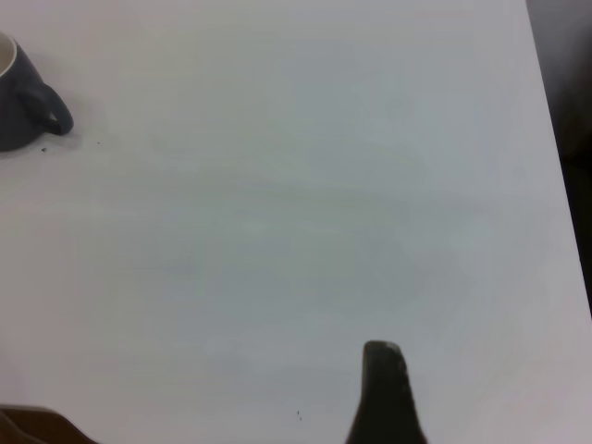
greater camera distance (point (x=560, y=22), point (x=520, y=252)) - point (x=560, y=22)
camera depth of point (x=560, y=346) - 48.1 cm
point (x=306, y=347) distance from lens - 47.2 cm
